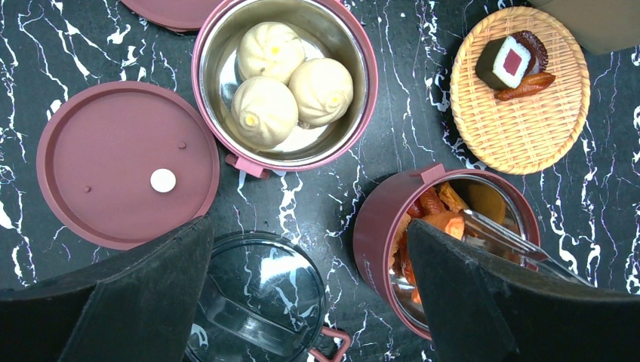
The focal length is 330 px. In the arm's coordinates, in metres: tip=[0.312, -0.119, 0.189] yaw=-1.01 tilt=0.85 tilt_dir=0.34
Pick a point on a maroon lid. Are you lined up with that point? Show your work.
Maroon lid: pixel (180, 15)
Spot straight below the gripper: (268, 193)
Error right in the image ≈ -0.078 m
Error up in the image ≈ 0.159 m
Image right, in the arm's axes = (cos(yaw), sin(yaw)) = (cos(-1.01), sin(-1.01)) = (0.532, -0.847)
Image up, in the arm's axes = (-sin(yaw), cos(yaw)) = (0.847, 0.532)
Move = error right × image right + error up × image up = -0.078 × (0.532, -0.847) + 0.159 × (0.847, 0.532) = (0.093, 0.151) m
Target = tip + move = (0.312, -0.119) + (0.093, 0.151) = (0.405, 0.032) m
Length of the move = √(0.093² + 0.151²) = 0.177 m
Lined up (within 0.02 m)? 0.177 ≥ 0.02, so no
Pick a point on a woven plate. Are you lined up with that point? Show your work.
Woven plate: pixel (518, 132)
Spot straight below the gripper: (268, 193)
Error right in the image ≈ 0.280 m
Error up in the image ≈ 0.066 m
Image right, in the arm's axes = (cos(yaw), sin(yaw)) = (cos(-1.01), sin(-1.01)) = (0.532, -0.847)
Image up, in the arm's axes = (-sin(yaw), cos(yaw)) = (0.847, 0.532)
Move = error right × image right + error up × image up = 0.280 × (0.532, -0.847) + 0.066 × (0.847, 0.532) = (0.205, -0.202) m
Target = tip + move = (0.312, -0.119) + (0.205, -0.202) = (0.517, -0.321) m
Length of the move = √(0.205² + (-0.202)²) = 0.288 m
Lined up (within 0.02 m)? 0.288 ≥ 0.02, so no
